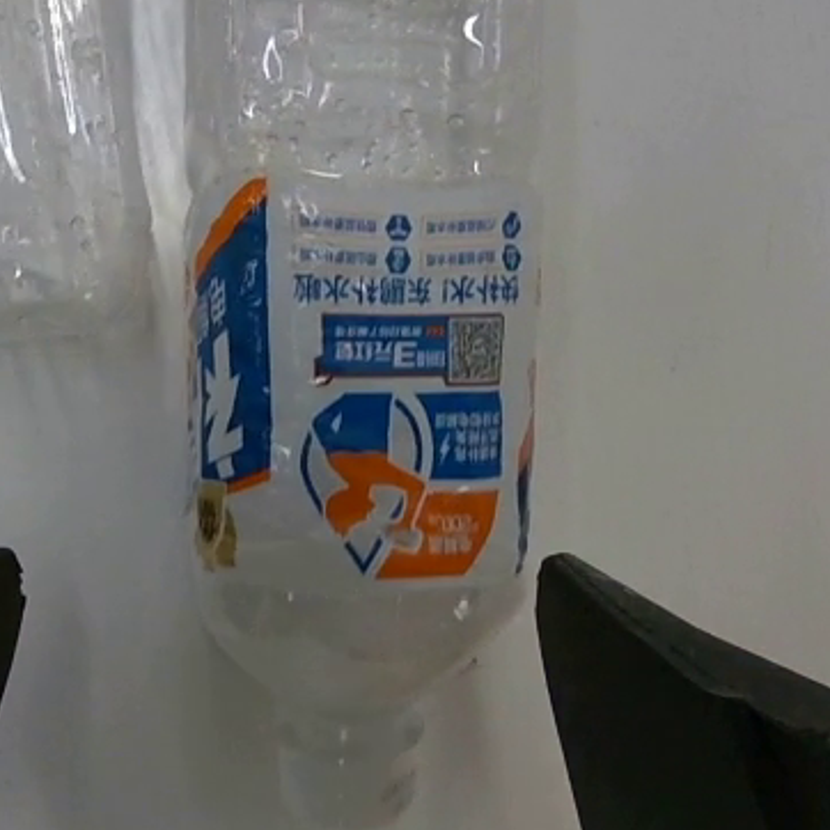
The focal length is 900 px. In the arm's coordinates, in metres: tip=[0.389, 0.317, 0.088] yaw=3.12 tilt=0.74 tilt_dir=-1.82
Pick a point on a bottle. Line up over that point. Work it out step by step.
Bottle: at (363, 232)
Where the gripper would land: (266, 558)
Offset right in the image ≈ 0.016 m
Offset up in the image ≈ 0.055 m
Image right, in the arm's axes = (cos(yaw), sin(yaw)) = (cos(3.12), sin(3.12)) = (-1.000, 0.022)
Image up, in the arm's axes = (-sin(yaw), cos(yaw)) = (-0.022, -1.000)
Move = offset right · image right + offset up · image up = 0.016 · (-1.000, 0.022) + 0.055 · (-0.022, -1.000) = (-0.017, -0.055) m
Target = tip + move = (0.389, 0.317) + (-0.017, -0.055) = (0.372, 0.262) m
Distance to move = √((-0.017)² + (-0.055)²) = 0.058 m
Already lined up (within 0.02 m)? 0.058 ≥ 0.02, so no
